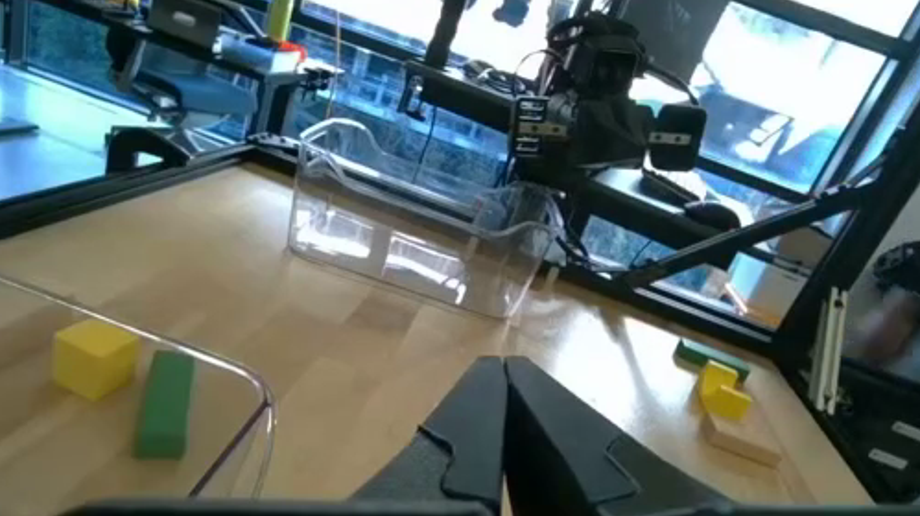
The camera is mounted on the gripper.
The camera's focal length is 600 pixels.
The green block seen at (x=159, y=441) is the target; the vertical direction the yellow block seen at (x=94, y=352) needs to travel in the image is down.
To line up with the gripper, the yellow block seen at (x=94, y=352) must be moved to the right in this image.
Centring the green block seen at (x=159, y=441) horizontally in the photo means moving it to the right.
